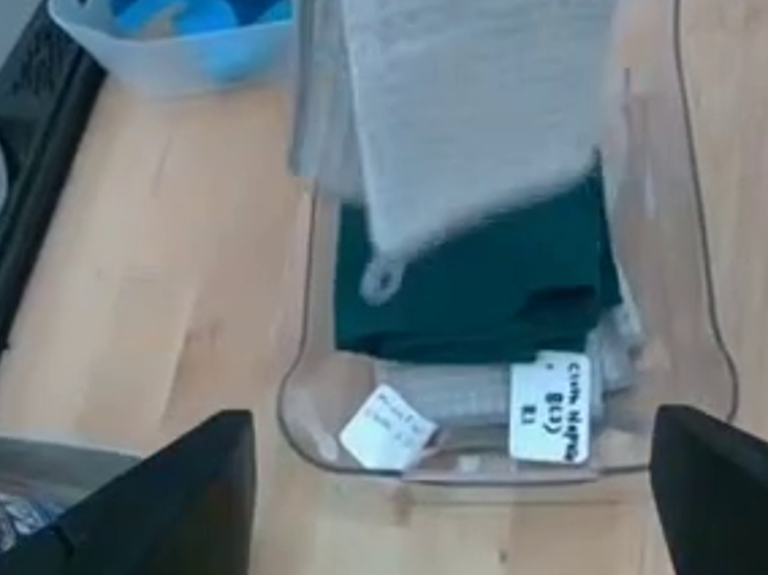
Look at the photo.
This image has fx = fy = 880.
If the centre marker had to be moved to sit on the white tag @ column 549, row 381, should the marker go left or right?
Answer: Right
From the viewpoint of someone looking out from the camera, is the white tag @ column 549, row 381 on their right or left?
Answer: Right
